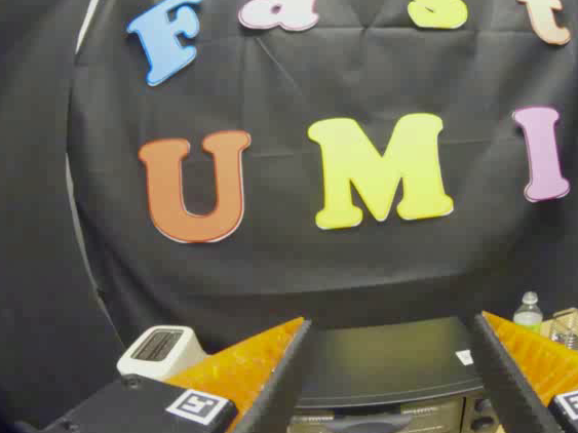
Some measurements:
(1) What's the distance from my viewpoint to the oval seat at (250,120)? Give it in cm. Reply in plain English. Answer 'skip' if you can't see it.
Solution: skip
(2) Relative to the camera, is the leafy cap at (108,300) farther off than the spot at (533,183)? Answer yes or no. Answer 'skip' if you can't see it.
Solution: skip
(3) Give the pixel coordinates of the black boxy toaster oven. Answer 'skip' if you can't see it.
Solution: (384,376)
